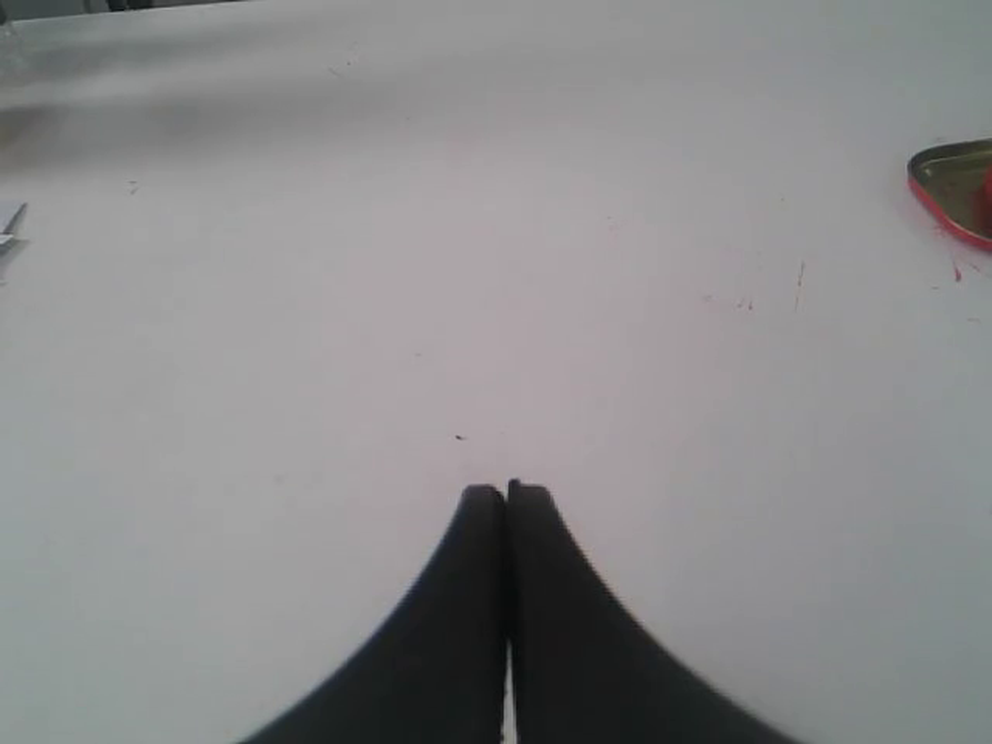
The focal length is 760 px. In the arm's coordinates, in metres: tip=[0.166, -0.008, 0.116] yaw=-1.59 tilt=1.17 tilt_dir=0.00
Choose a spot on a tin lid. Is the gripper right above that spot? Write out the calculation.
Tin lid: at (957, 186)
Spot straight below the gripper: below the image
Gap right in the image ~ 0.221 m
Gap up in the image ~ 0.262 m
Image right, in the arm's axes = (cos(yaw), sin(yaw)) = (cos(-1.59), sin(-1.59)) = (-0.019, -1.000)
Image up, in the arm's axes = (-sin(yaw), cos(yaw)) = (1.000, -0.019)
Move = gap right * image right + gap up * image up = 0.221 * (-0.019, -1.000) + 0.262 * (1.000, -0.019) = (0.258, -0.226) m
Goal = tip + move = (0.166, -0.008) + (0.258, -0.226) = (0.424, -0.234) m
Length of the move = sqrt(0.258**2 + (-0.226)**2) = 0.343 m
Lined up (within 0.02 m)? 0.343 >= 0.02, so no
